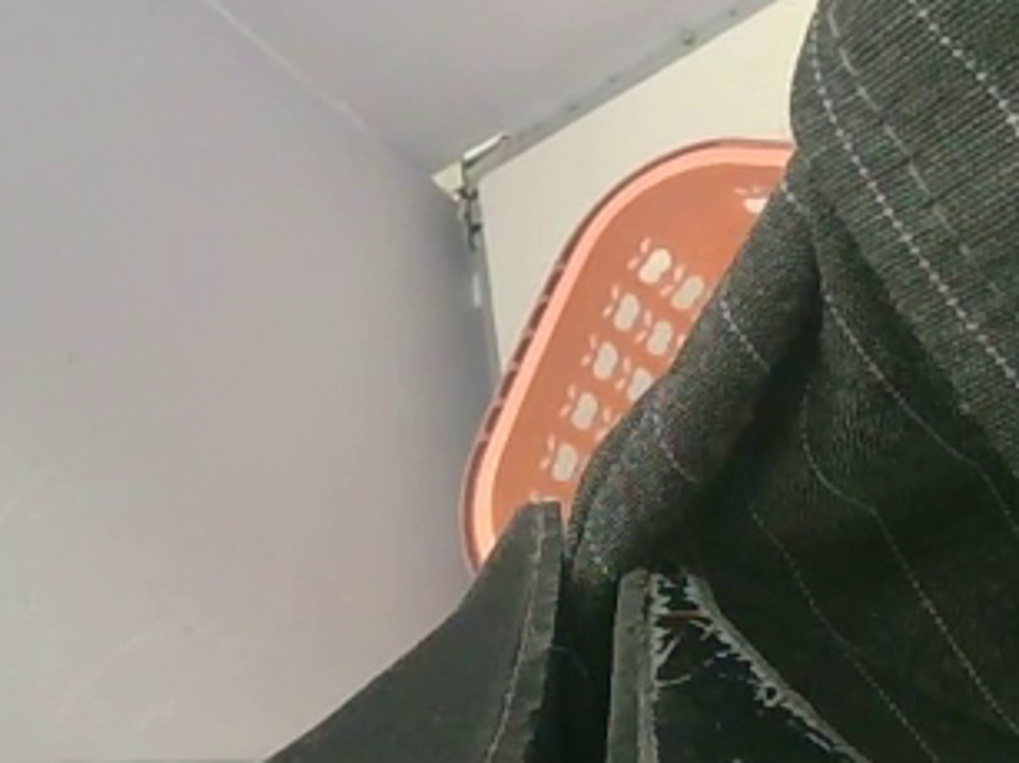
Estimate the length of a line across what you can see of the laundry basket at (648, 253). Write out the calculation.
Actual size: about 18.1 cm
Opposite edges: (468, 555), (714, 145)
Size in the image = sqrt((714 - 468)^2 + (555 - 145)^2) = 478 px
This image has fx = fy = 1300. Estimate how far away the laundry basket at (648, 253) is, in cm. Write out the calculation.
Depth = focal length * actual size / size in the image = 1300 * 18.1 / 478 = 49.2 cm
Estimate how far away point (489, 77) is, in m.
0.845
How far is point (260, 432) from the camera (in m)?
0.615
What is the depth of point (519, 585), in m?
0.112
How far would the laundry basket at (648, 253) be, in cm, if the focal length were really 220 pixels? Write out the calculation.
Depth = focal length * actual size / size in the image = 220 * 18.1 / 478 = 8.3 cm
